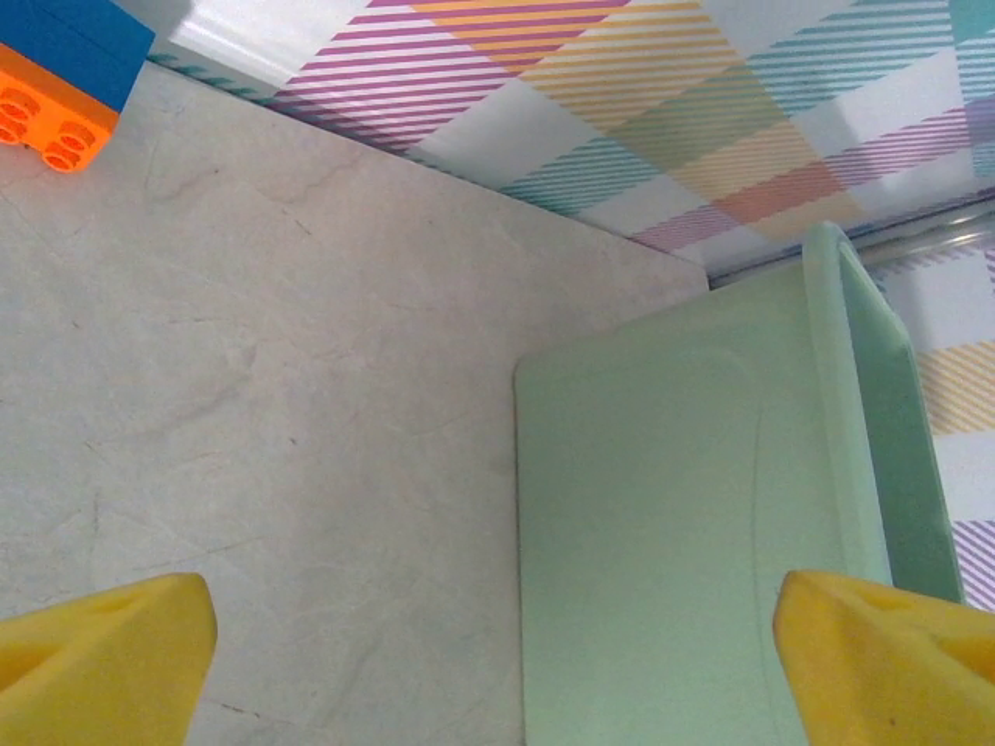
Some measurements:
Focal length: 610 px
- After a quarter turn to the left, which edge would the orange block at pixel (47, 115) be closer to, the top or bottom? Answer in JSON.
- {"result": "bottom"}
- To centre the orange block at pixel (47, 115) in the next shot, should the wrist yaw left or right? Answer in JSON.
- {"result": "left"}
